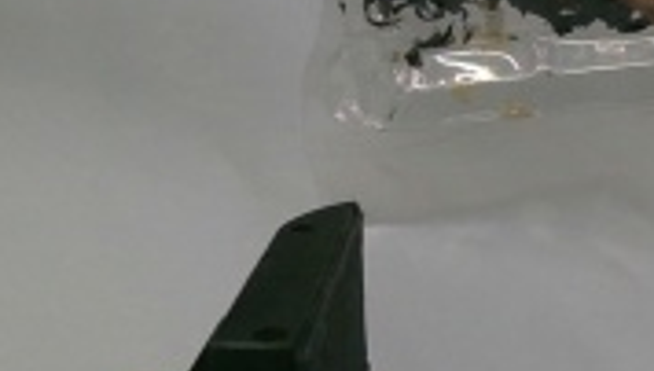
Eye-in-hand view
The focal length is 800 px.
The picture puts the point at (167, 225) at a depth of 0.250 m.
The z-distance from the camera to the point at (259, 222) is 0.248 m.
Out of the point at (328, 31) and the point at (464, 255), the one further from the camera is the point at (328, 31).
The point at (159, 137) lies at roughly 0.280 m from the camera.
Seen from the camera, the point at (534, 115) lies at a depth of 0.278 m.
